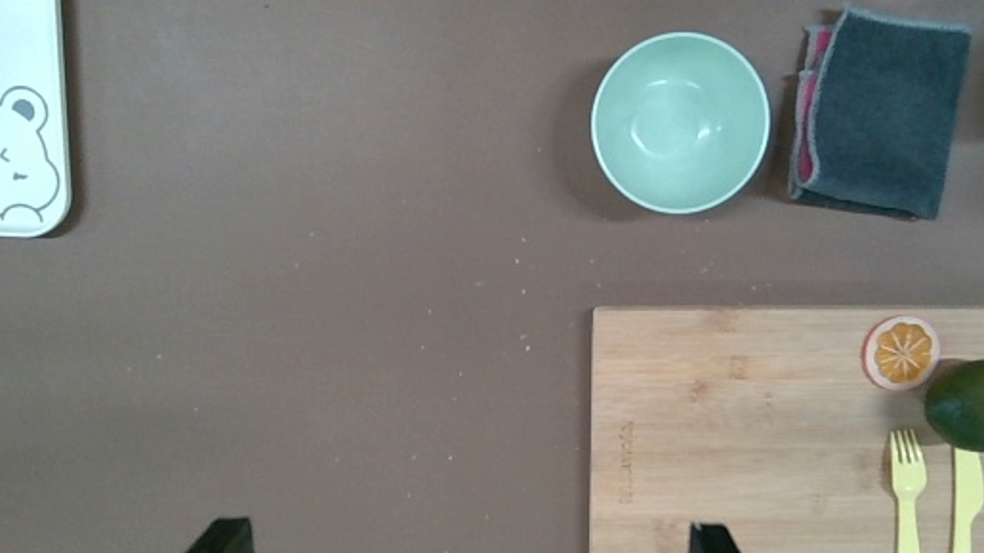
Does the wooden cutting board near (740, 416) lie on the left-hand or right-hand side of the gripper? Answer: Right
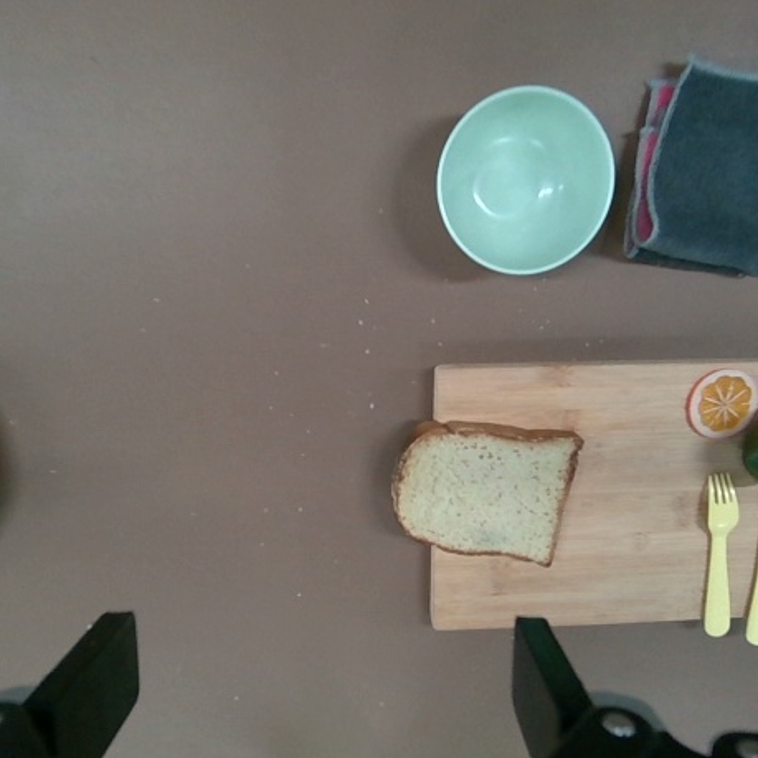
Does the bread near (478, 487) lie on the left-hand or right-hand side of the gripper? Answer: Right
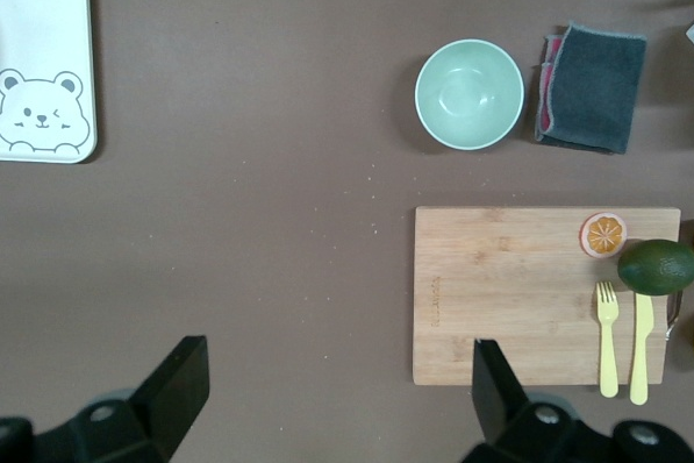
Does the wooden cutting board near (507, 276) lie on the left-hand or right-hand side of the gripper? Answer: Right
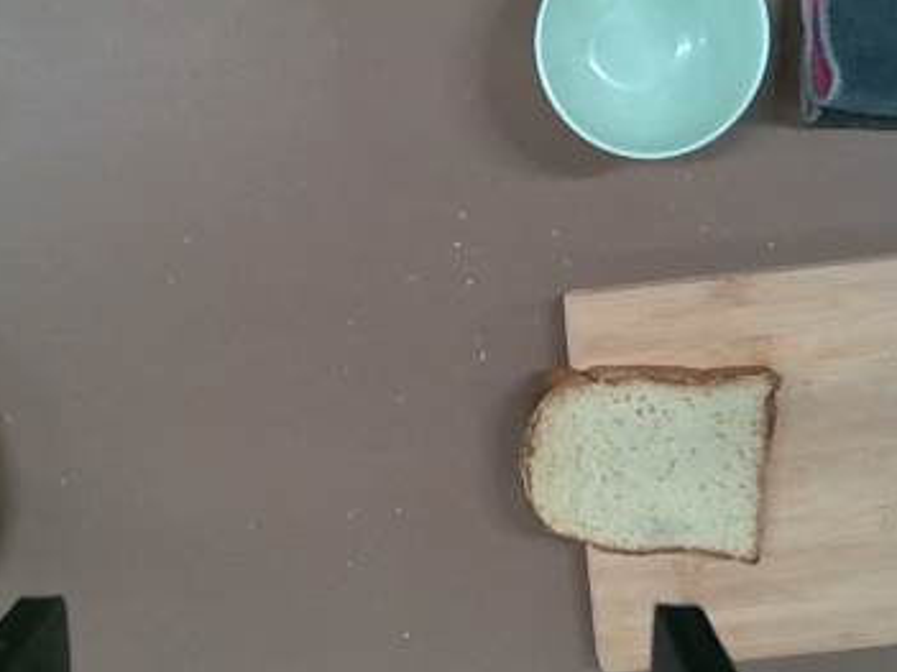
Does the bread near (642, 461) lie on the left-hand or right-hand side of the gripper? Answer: Right
